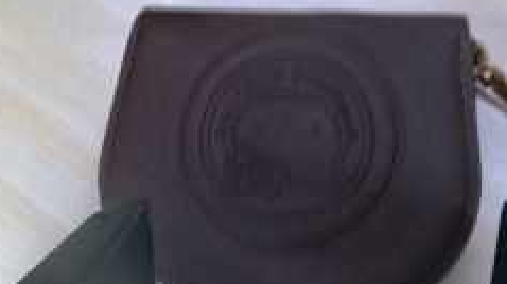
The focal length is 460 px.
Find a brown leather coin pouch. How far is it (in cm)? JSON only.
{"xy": [293, 143], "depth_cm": 12.7}
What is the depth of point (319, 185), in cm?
12.6
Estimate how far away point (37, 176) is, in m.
0.18
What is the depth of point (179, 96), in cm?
13.4
